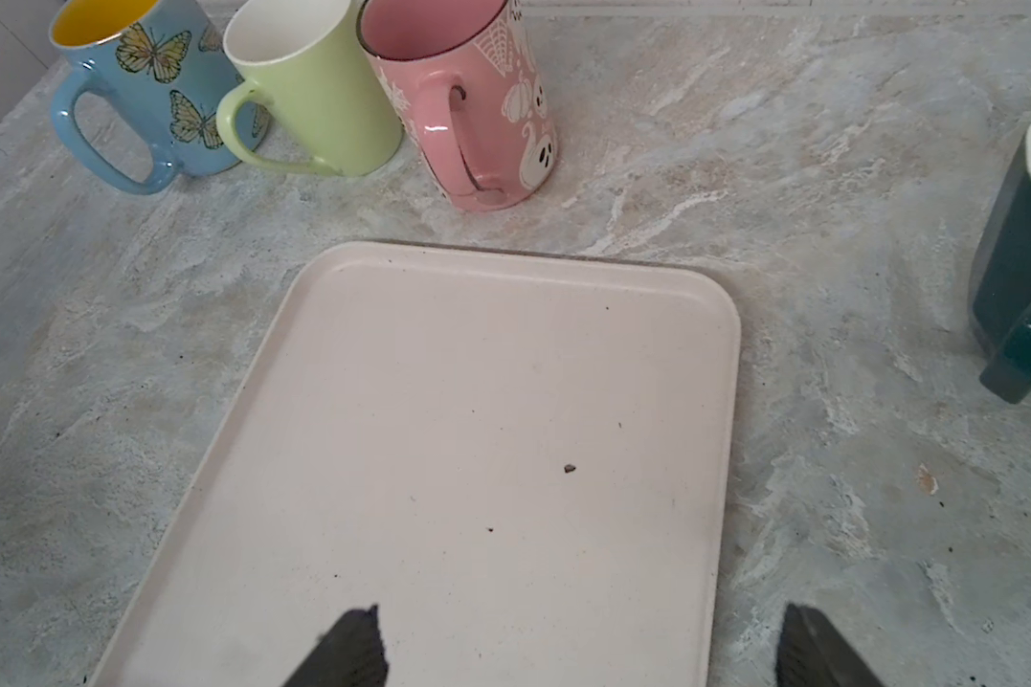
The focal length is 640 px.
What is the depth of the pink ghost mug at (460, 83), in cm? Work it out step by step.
Real size ≈ 7.9 cm
Endpoints: (392, 103), (533, 62)
Size in pixels = √((533 − 392)² + (103 − 62)²) = 147 px
Depth = focal length × real size ÷ size in pixels = 640 × 7.9 ÷ 147 = 34.4 cm
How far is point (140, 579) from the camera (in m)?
0.332
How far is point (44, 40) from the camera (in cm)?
67.8
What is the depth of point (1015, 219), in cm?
23.4
